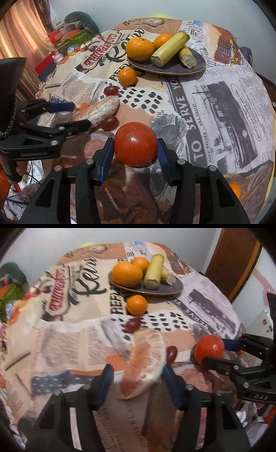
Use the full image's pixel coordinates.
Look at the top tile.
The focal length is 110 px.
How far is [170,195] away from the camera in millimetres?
94

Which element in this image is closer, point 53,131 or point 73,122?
point 53,131

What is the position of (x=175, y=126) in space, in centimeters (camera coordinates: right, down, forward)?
(5.3, 2.0, 14.6)

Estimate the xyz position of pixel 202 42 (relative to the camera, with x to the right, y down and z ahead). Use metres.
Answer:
(0.226, -0.243, 0.276)

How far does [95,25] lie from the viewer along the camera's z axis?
42.29 inches

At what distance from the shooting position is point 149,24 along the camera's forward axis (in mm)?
408

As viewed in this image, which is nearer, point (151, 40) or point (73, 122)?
point (73, 122)

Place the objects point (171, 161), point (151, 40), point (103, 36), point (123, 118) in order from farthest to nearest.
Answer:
point (103, 36) > point (151, 40) > point (123, 118) > point (171, 161)

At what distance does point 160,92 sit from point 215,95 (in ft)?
0.359

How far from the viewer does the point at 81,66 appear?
28.6 cm

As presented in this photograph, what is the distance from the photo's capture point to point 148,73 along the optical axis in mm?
226

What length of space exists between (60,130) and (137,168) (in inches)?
3.97

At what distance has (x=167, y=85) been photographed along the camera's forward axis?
19.2 cm

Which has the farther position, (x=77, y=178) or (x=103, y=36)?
(x=103, y=36)

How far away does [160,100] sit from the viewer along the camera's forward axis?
0.175 meters

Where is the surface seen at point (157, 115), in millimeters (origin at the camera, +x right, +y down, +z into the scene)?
(28, 4, 160)

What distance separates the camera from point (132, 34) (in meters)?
0.373

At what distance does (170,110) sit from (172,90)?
0.043 m

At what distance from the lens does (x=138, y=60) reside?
0.228 m

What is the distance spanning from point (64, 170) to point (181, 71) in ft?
0.793

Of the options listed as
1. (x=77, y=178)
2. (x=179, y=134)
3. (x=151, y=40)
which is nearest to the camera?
(x=77, y=178)

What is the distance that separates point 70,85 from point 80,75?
0.039m
